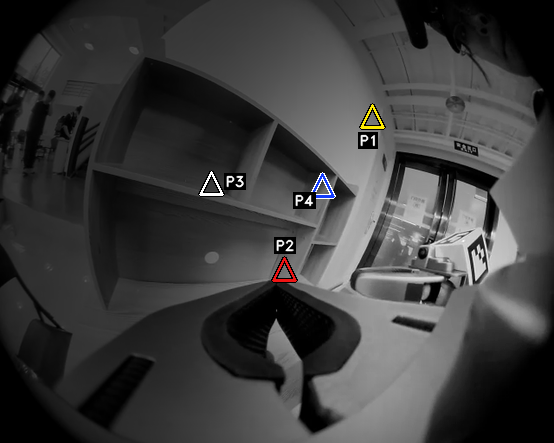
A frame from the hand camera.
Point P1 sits 75.2 centimeters from the camera.
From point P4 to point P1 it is 97.0 centimeters.
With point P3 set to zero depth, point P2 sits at 21.3 centimeters.
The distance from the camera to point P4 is 48.8 centimeters.
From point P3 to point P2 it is 44.9 centimeters.
